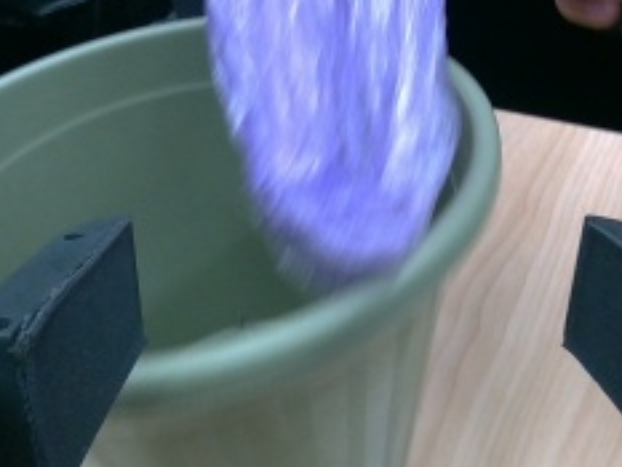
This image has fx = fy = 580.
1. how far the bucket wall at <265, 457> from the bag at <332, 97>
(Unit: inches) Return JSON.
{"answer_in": 4.2}
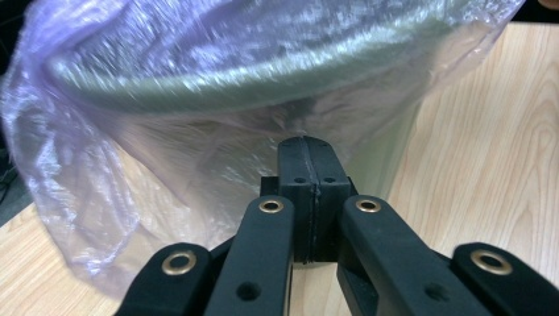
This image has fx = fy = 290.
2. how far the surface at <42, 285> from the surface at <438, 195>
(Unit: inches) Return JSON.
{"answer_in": 15.2}
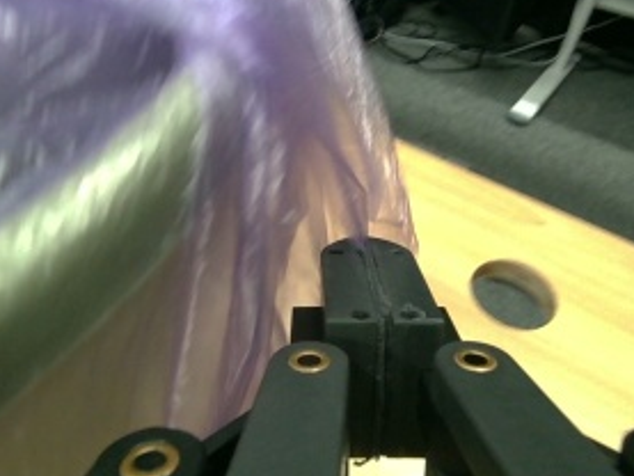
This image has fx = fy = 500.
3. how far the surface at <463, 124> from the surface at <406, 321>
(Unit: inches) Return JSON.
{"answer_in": 59.7}
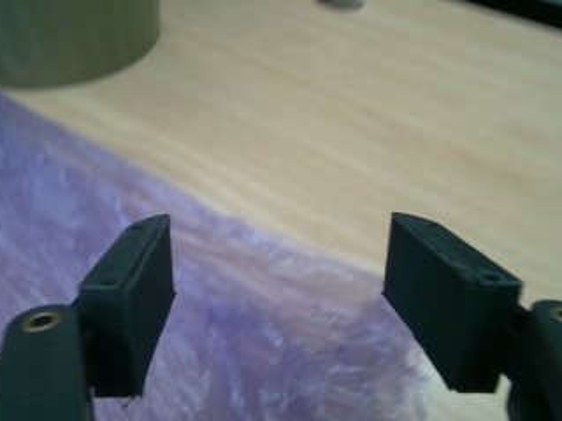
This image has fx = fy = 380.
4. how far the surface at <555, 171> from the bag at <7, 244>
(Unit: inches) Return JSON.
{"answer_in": 12.2}
